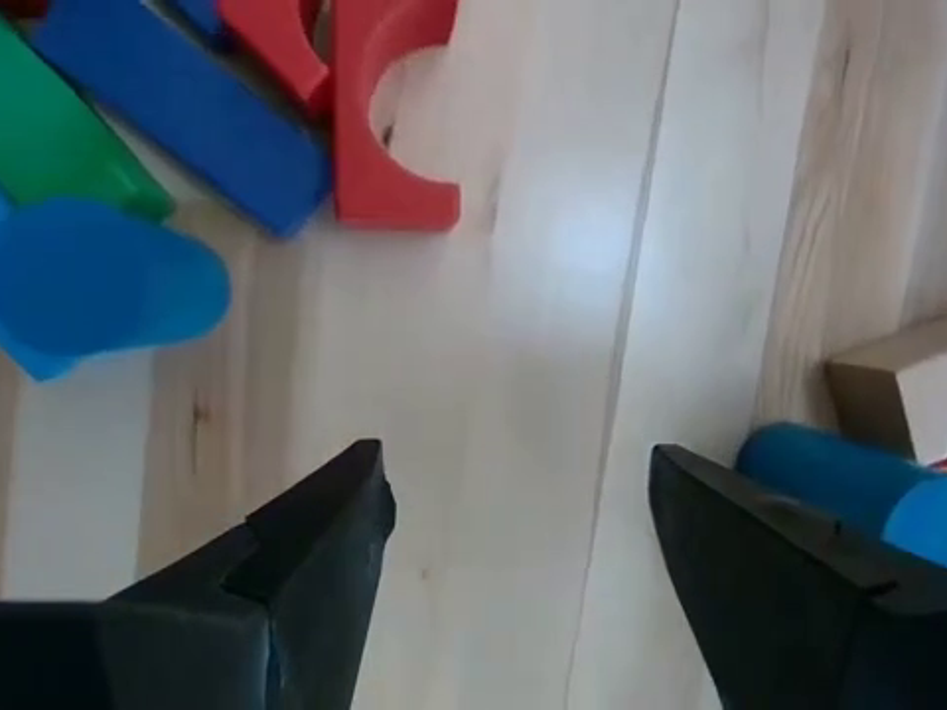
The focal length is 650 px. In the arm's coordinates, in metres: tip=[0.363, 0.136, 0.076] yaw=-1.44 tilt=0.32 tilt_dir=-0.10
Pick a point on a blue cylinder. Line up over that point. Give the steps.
Blue cylinder: at (920, 509)
Going straight down, the gripper lands at: (479, 410)
Gap right in the picture ≈ 0.092 m
Gap up in the picture ≈ -0.015 m
Picture right, in the arm's axes = (cos(yaw), sin(yaw)) = (cos(-1.44), sin(-1.44)) = (0.130, -0.991)
Picture up, in the arm's axes = (-sin(yaw), cos(yaw)) = (0.991, 0.130)
Move = gap right × picture right + gap up × picture up = 0.092 × (0.130, -0.991) + (-0.015) × (0.991, 0.130) = (-0.003, -0.093) m
Target = tip + move = (0.363, 0.136) + (-0.003, -0.093) = (0.360, 0.043) m
Distance to move = √((-0.003)² + (-0.093)²) = 0.093 m
Lined up to begin with (within 0.02 m)? 0.093 ≥ 0.02, so no
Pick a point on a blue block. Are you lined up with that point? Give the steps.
Blue block: at (141, 68)
Going straight down, the gripper lands at: (479, 410)
Gap right in the picture ≈ -0.086 m
Gap up in the picture ≈ 0.086 m
Picture right, in the arm's axes = (cos(yaw), sin(yaw)) = (cos(-1.44), sin(-1.44)) = (0.130, -0.991)
Picture up, in the arm's axes = (-sin(yaw), cos(yaw)) = (0.991, 0.130)
Move = gap right × picture right + gap up × picture up = -0.086 × (0.130, -0.991) + 0.086 × (0.991, 0.130) = (0.074, 0.096) m
Target = tip + move = (0.363, 0.136) + (0.074, 0.096) = (0.437, 0.232) m
Distance to move = √(0.074² + 0.096²) = 0.121 m
Lined up (within 0.02 m)? 0.121 ≥ 0.02, so no
